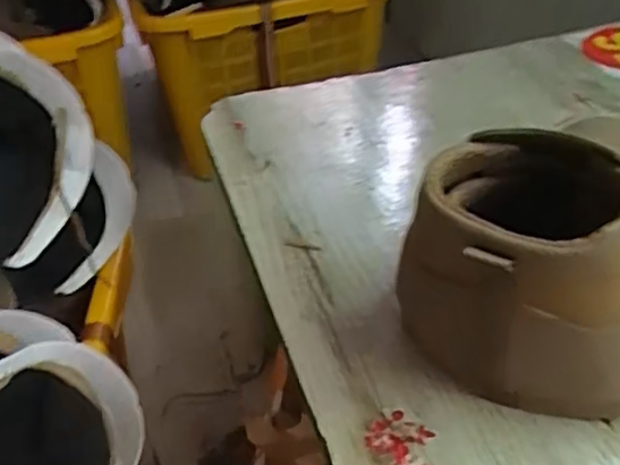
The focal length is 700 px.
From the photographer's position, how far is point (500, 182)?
1.232 feet

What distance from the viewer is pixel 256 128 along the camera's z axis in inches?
23.60

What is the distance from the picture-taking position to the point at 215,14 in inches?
51.37

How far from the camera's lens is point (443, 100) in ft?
2.191

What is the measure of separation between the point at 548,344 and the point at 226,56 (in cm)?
116.3

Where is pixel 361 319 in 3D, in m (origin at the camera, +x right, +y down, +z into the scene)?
(0.032, 0.054, 0.432)

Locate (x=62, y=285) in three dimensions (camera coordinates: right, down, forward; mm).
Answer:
(-233, 50, 656)

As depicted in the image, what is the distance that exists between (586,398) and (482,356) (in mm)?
54

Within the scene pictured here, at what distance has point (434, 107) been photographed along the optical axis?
0.664 metres

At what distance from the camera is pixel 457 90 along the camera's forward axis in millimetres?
673

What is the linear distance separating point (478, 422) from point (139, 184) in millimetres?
1311

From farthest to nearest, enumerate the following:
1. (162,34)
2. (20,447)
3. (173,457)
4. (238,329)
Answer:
(162,34) > (238,329) > (173,457) > (20,447)

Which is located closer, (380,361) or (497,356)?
(497,356)

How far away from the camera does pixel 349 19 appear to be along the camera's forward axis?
1412mm

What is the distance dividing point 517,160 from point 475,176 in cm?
2.3

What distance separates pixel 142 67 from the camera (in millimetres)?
2391

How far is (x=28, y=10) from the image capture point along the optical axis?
4.287ft

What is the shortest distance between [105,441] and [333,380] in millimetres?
192

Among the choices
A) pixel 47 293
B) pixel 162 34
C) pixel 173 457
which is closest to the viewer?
pixel 47 293

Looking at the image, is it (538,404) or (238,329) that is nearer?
(538,404)

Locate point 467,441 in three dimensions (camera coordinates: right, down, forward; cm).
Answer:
(8.4, 11.1, 37.0)

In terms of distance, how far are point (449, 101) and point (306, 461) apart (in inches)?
16.01

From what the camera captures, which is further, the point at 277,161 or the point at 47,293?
the point at 47,293
